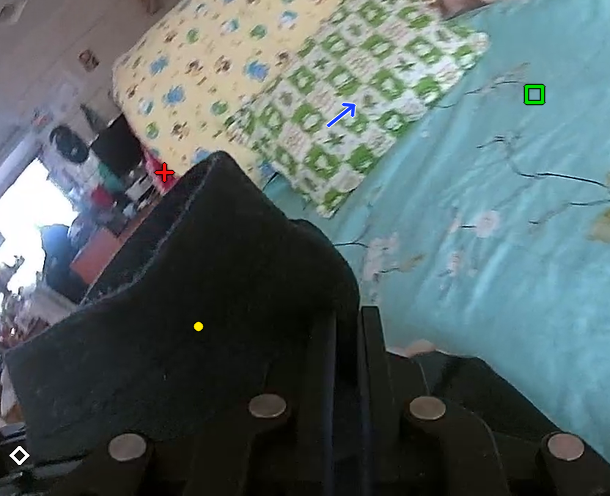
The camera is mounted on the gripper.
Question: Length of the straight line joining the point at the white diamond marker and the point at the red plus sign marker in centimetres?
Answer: Roughly 65.8 centimeters.

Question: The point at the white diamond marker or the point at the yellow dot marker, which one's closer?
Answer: The point at the yellow dot marker is nearer the lens.

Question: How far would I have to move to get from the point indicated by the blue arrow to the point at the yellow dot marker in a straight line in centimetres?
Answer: Just about 52.5 centimeters.

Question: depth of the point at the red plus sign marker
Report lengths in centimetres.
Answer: That's 76.0 centimeters.

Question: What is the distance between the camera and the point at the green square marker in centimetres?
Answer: It's 40.8 centimeters away.

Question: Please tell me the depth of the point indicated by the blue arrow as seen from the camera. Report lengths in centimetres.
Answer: About 59.3 centimeters.

